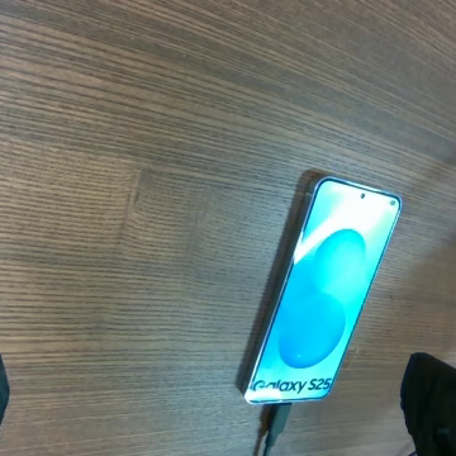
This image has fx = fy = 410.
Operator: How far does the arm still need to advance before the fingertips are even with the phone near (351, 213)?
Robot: 144mm
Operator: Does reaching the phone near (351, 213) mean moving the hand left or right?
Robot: right
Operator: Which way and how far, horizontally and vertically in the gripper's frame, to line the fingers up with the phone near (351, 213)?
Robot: 81mm to the right; 23mm down
